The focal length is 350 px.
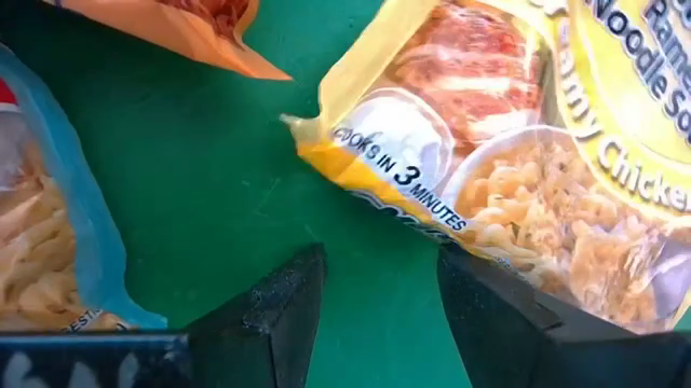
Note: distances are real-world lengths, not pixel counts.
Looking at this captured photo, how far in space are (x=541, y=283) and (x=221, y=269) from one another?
8.6cm

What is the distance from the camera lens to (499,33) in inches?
3.48

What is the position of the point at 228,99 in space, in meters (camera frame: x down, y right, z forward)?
(-0.024, -0.030, 0.086)

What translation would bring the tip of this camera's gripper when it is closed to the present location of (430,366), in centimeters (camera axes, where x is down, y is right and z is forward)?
(3.5, 1.6, 0.2)

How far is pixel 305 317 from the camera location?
8.3cm

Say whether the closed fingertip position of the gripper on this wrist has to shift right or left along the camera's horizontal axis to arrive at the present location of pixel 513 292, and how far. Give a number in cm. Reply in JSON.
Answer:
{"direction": "right", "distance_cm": 2.4}

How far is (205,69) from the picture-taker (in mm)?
84

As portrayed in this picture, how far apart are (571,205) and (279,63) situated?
8.9cm

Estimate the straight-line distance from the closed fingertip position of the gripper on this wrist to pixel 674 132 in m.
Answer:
0.102

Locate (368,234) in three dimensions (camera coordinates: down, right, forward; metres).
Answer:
(0.011, 0.006, 0.100)

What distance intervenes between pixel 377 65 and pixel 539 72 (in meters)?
0.045

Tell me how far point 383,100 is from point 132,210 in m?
0.065

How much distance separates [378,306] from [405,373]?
0.081ft

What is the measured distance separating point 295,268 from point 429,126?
47 millimetres

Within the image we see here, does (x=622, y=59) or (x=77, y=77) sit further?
(x=622, y=59)

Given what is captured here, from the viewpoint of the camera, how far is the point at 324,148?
7.7 cm

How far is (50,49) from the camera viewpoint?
0.246ft

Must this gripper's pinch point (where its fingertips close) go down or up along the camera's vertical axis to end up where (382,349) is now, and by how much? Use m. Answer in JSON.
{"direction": "down", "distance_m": 0.027}

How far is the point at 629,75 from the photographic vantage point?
4.05 inches

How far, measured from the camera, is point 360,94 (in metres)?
0.080

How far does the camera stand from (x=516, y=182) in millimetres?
90

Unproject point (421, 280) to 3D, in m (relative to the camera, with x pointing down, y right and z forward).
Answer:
(0.026, 0.023, 0.108)

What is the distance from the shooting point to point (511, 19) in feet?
0.293

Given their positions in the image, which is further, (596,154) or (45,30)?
(596,154)
